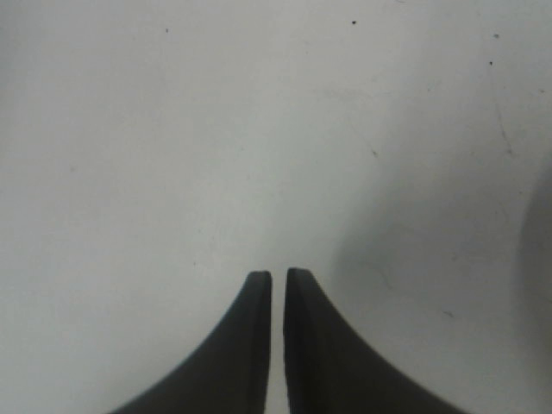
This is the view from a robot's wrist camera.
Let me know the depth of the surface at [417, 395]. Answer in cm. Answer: 6.4
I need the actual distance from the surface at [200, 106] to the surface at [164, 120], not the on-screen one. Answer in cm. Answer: 2.0
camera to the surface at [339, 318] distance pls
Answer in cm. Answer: 8.9
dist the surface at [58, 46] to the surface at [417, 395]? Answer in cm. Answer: 24.5
